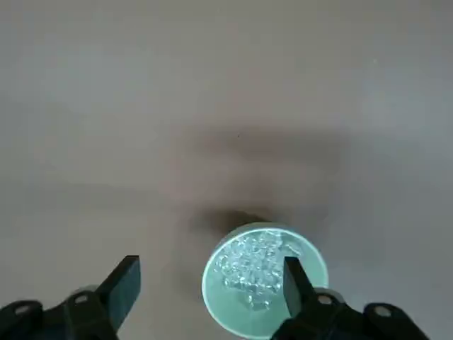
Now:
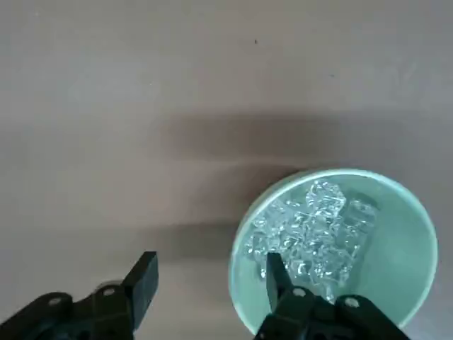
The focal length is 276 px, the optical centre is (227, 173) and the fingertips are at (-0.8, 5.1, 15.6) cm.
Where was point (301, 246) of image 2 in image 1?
[252, 267]
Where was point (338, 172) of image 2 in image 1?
[281, 230]
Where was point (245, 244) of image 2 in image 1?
[216, 262]
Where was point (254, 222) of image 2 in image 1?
[224, 248]
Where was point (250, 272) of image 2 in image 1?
[217, 281]
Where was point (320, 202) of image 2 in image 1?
[267, 241]
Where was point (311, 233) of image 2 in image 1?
[260, 262]
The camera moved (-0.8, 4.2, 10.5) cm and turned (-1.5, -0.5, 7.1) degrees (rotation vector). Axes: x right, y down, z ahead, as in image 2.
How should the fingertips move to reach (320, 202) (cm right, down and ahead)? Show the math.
Same point in image 1: (267, 241)
Lens distortion: small
Corrected for the turn = (267, 241) rotated by (1.5, 0.5, -7.1) degrees = (277, 228)
Disparity in x = 277 - 320 = -43 px
Pixels from centre = 277 - 227 = 50 px
Depth = (focal length * move right - pixels from centre * move ahead) / disparity = (276 * (-0.8) - 50 * 10.5) / (-43) = (-220.8 - 525) / (-43) = -745.8 / (-43) = 17.3 cm
Right of the camera = (x - centre x) * depth / focal length = (320 - 227) * 17.3 / 276 = 5.8 cm
Down from the camera = (y - centre y) * depth / focal length = (202 - 173) * 17.3 / 276 = 1.8 cm
Offset = (right, down, depth) - fingertips = (5.8, 1.8, 17.3) - (-0.8, 5.1, 15.6) = (6.6, -3.3, 1.7) cm
If I closed now, would that point be between the fingertips? no
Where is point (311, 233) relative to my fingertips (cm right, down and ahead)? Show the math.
Same point in image 1: (260, 262)
Lens distortion: small
Corrected for the turn = (260, 262) rotated by (1.5, 0.5, -7.1) degrees = (272, 249)
Disparity in x = 272 - 311 = -39 px
Pixels from centre = 272 - 227 = 45 px
Depth = (focal length * move right - pixels from centre * move ahead) / disparity = (276 * (-0.8) - 45 * 10.5) / (-39) = (-220.8 - 472.5) / (-39) = -693.3 / (-39) = 17.8 cm
Right of the camera = (x - centre x) * depth / focal length = (311 - 227) * 17.8 / 276 = 5.4 cm
Down from the camera = (y - centre y) * depth / focal length = (233 - 173) * 17.8 / 276 = 3.9 cm
Offset = (right, down, depth) - fingertips = (5.4, 3.9, 17.8) - (-0.8, 5.1, 15.6) = (6.2, -1.2, 2.2) cm
If I closed now, would that point be between the fingertips? no
